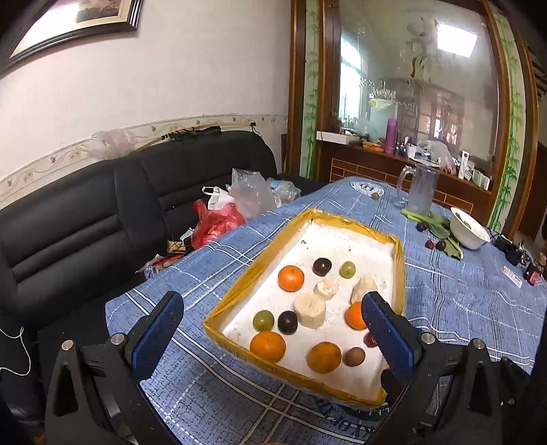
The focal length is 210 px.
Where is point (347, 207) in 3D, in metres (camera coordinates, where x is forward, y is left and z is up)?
(0.524, -0.191, 0.040)

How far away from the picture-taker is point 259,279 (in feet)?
0.896

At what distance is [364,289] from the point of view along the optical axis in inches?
9.42

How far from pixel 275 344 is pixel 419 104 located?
1.466m

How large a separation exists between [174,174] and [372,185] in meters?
0.863

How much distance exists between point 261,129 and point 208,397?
170.4 cm

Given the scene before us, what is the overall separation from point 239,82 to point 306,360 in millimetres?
1609

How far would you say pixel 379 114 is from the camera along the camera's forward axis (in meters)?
1.177

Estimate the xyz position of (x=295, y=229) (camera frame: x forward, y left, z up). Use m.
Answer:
(0.358, -0.038, -0.012)

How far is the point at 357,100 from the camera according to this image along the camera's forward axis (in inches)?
49.39

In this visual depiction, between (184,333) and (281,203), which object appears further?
(281,203)

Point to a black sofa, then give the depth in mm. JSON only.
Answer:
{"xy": [102, 205], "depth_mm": 649}

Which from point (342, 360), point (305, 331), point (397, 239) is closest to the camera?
point (342, 360)

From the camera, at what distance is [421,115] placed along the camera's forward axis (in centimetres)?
95.3

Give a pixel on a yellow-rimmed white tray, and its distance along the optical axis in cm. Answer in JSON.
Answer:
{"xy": [246, 284], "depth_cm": 24.7}

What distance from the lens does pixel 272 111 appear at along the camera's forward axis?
1.611 m

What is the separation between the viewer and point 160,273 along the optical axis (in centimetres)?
28.2

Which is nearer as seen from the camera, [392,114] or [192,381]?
[192,381]

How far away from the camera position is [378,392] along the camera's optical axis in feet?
0.450
